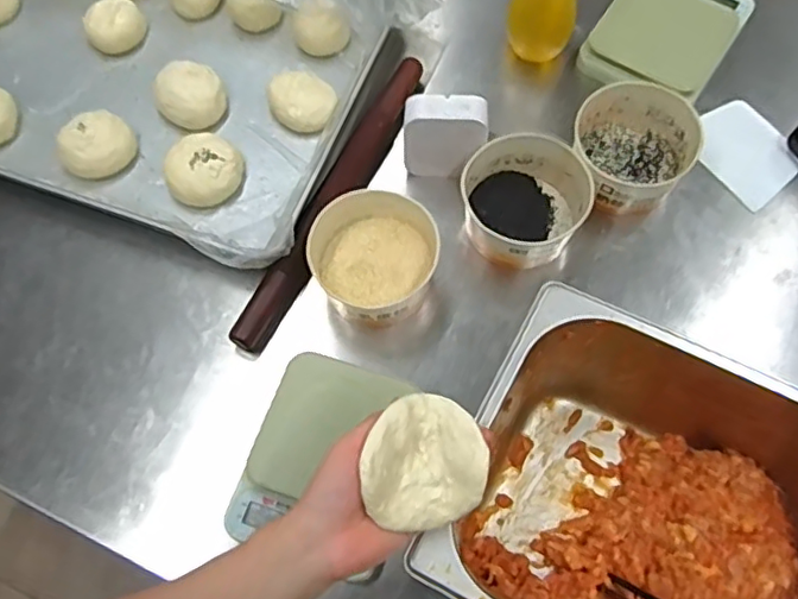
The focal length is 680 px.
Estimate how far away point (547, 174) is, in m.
0.69
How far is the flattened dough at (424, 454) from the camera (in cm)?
47.2
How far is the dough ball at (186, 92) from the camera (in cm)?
78.4
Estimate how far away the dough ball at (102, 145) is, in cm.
77.1
